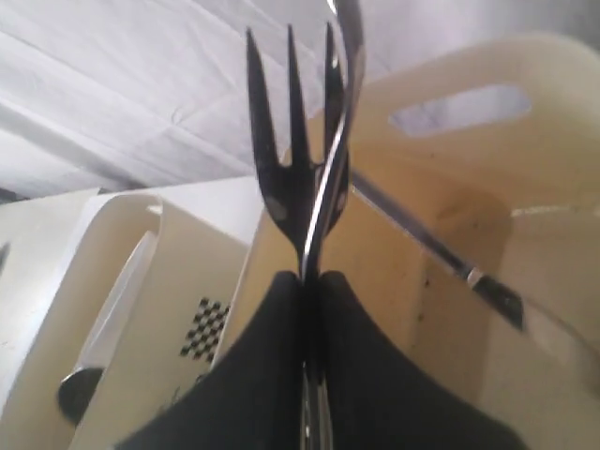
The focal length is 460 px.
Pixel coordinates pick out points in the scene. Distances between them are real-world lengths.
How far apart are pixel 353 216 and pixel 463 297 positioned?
0.320ft

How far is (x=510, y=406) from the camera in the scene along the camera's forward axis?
11.17 inches

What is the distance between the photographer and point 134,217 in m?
0.48

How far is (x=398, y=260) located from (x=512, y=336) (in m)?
0.09

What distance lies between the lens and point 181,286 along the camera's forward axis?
381 millimetres

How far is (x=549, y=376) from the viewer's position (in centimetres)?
27.8

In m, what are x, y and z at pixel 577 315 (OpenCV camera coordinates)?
(0.161, 0.064, 0.283)

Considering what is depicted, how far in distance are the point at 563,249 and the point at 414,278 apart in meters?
0.10

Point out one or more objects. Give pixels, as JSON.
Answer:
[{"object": "steel fork", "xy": [290, 177]}]

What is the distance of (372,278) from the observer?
327 millimetres

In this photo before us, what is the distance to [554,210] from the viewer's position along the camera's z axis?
1.036 ft

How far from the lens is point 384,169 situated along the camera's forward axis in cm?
33.5

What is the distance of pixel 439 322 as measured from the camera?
33.6cm

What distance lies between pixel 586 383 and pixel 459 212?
0.14 m

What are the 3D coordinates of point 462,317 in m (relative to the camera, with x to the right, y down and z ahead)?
(0.109, 0.075, 0.327)
